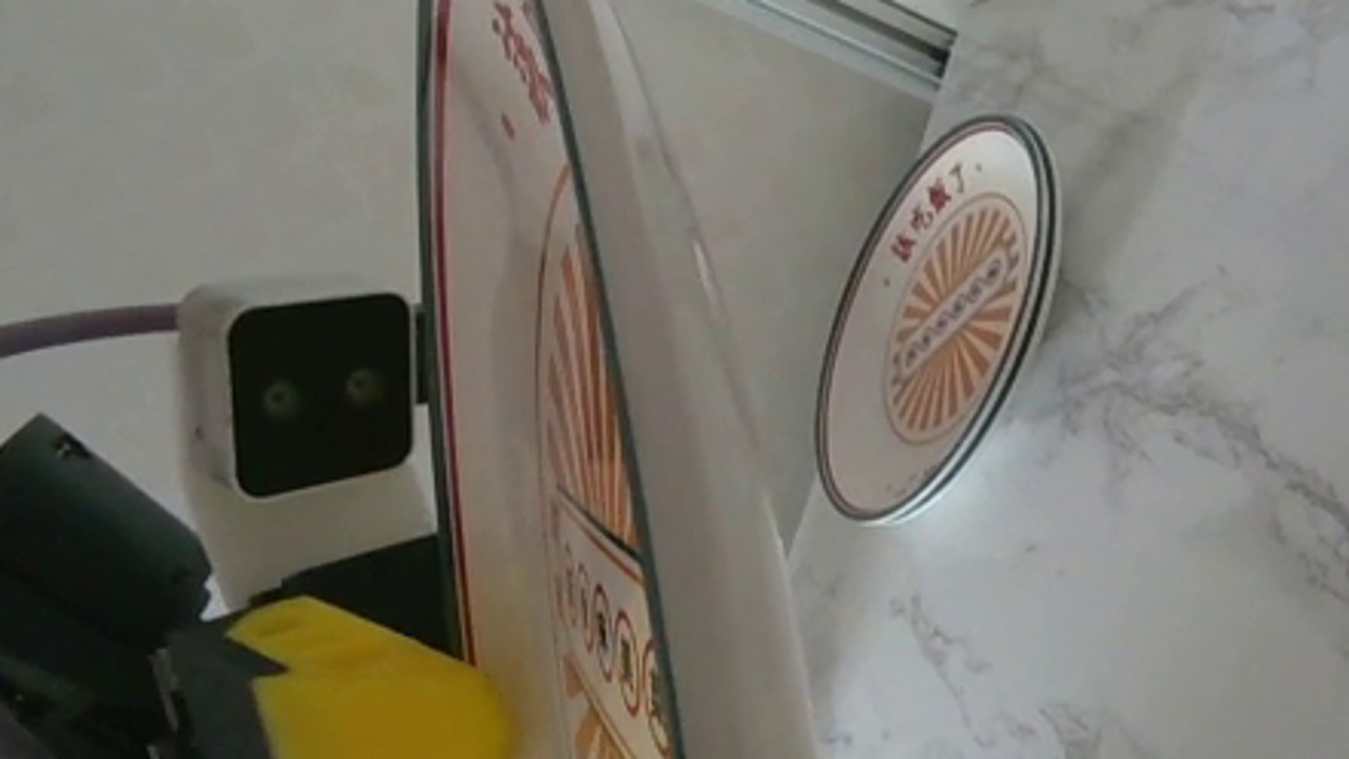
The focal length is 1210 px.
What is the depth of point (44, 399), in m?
0.622
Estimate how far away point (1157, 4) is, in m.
0.512
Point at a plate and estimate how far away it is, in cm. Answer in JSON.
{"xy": [949, 295], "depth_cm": 59.4}
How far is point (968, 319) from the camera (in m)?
0.567
